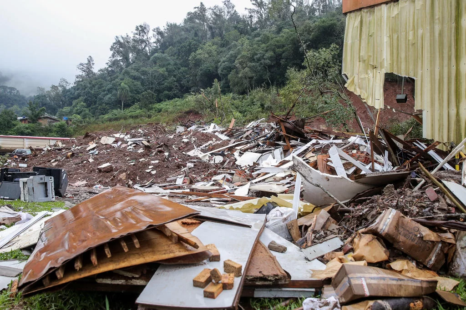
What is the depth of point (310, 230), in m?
3.256
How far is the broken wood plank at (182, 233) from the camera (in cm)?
238.1
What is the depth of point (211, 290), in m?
1.819
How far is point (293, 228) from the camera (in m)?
3.451
